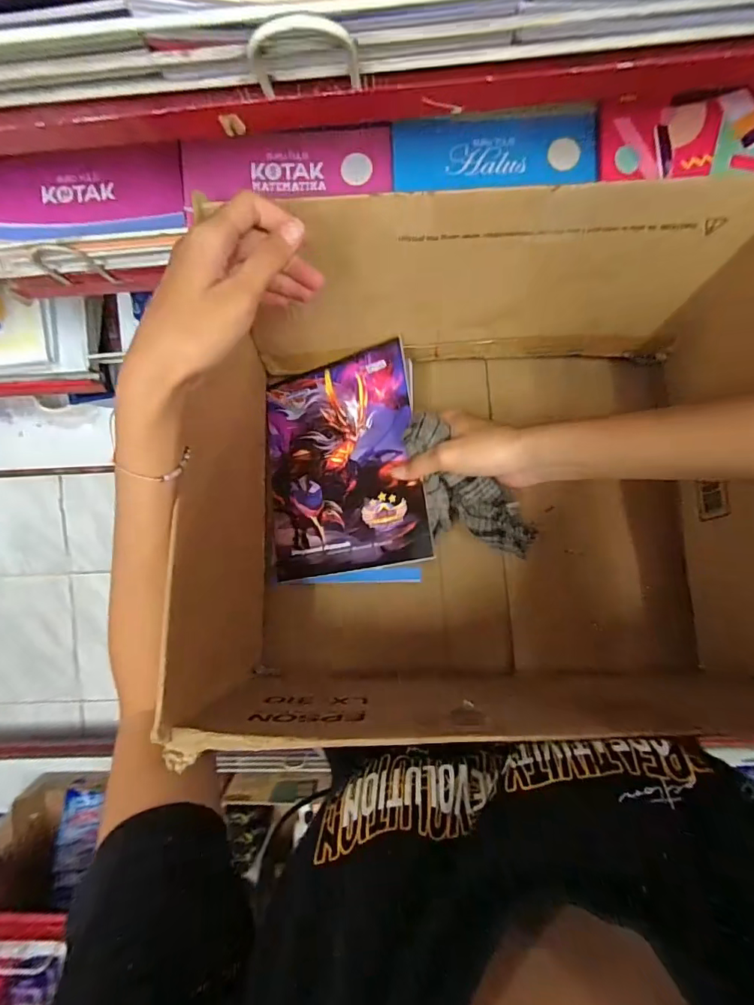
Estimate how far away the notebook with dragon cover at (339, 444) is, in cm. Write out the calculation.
Edges: (325, 365), (356, 570)
Physical size ≈ 20.1 cm
Apparent size = sqrt((356 - 325)^2 + (570 - 365)^2) = 207 px
Focal length ≈ 470 px
Depth = focal length * physical size / apparent size = 470 * 20.1 / 207 = 45.6 cm
